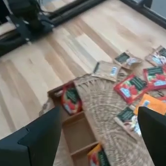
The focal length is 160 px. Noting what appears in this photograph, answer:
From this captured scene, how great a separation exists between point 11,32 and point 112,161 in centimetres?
60.3

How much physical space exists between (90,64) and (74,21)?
0.763 feet

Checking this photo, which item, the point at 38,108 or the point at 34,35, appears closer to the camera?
the point at 38,108

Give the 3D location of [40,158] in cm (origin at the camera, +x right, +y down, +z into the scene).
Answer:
(-1.9, 3.3, 7.0)

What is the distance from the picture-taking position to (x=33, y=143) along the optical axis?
0.062 m

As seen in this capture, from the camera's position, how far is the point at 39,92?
1.618ft

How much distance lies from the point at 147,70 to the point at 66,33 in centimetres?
33.0

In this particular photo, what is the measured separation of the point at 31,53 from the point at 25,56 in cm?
2.4

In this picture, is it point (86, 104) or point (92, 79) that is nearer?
point (86, 104)

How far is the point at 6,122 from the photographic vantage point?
0.457 meters

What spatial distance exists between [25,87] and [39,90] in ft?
0.169

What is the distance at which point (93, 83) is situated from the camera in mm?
478

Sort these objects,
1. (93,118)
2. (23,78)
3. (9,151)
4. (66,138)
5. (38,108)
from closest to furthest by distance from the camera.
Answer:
(9,151) → (66,138) → (93,118) → (38,108) → (23,78)

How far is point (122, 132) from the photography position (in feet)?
1.290

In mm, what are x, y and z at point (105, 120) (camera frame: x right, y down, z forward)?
(57, 98, 415)

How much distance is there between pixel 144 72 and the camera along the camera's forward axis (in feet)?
1.554

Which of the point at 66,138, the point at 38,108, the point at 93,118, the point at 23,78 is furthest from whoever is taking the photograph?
the point at 23,78

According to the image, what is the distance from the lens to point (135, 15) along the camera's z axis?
0.614 meters

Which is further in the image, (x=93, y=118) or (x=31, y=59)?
(x=31, y=59)

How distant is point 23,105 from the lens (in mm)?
478

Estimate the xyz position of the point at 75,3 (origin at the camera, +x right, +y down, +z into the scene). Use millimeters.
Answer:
(-33, -343, 693)

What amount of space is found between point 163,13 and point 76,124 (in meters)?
1.911

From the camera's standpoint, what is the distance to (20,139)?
6.3 cm
